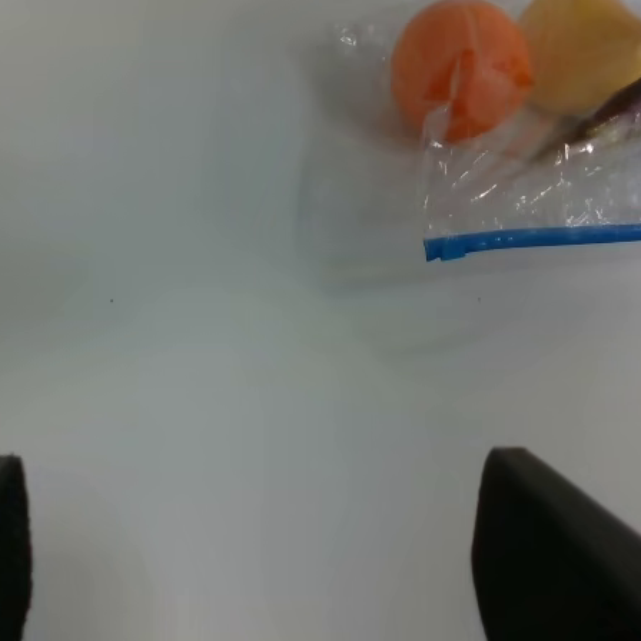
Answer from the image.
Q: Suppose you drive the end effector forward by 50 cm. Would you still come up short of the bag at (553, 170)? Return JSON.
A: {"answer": false}
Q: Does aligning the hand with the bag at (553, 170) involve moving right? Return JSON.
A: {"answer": true}
